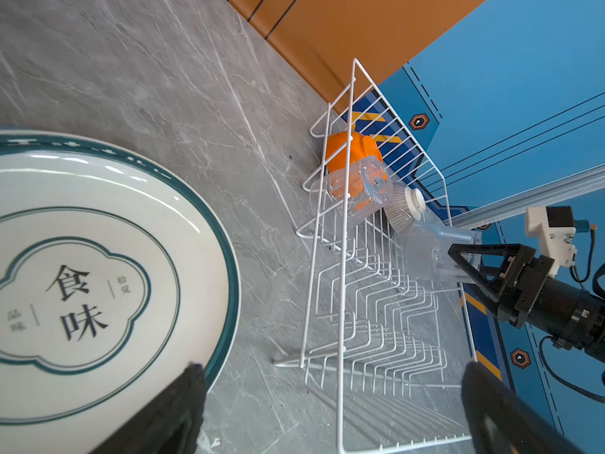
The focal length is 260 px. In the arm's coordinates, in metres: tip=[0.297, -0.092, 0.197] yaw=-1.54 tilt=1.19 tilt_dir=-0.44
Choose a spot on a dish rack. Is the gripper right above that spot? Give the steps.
Dish rack: pixel (373, 391)
Going straight down, the gripper lands at: (150, 385)
Gap right in the image ≈ 0.292 m
Gap up in the image ≈ -0.009 m
Image right, in the arm's axes = (cos(yaw), sin(yaw)) = (cos(-1.54), sin(-1.54)) = (0.031, -1.000)
Image up, in the arm's axes = (-sin(yaw), cos(yaw)) = (1.000, 0.031)
Move = gap right × image right + gap up × image up = 0.292 × (0.031, -1.000) + (-0.009) × (1.000, 0.031) = (0.000, -0.292) m
Target = tip + move = (0.297, -0.092) + (0.000, -0.292) = (0.297, -0.384) m
Length of the move = √(0.000² + (-0.292)²) = 0.292 m
Lined up (within 0.02 m)? 0.292 ≥ 0.02, so no
